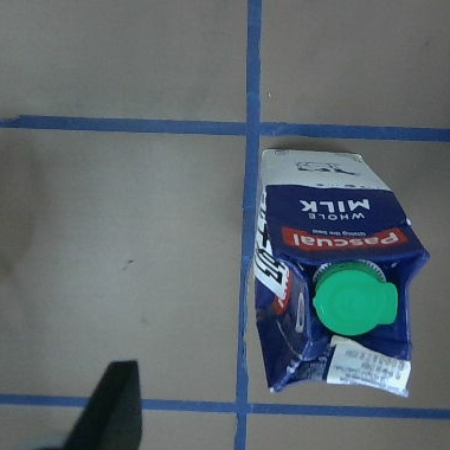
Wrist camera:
Q: Is the green cap leftwards compared to the claw?
[A] No
[B] Yes
A: A
Q: In the end effector's frame, what is the left/right and up/down move toward the milk?
A: right by 2.0 centimetres, up by 0.4 centimetres
Q: How far does the hand have to reach forward to get level with the milk?
[A] 3.5 centimetres
[B] 5.1 centimetres
[C] 7.4 centimetres
[D] 2.4 centimetres
A: C
Q: How far does the TCP still need to travel forward to reach the level of the green cap?
[A] 4.4 centimetres
[B] 7.4 centimetres
A: B
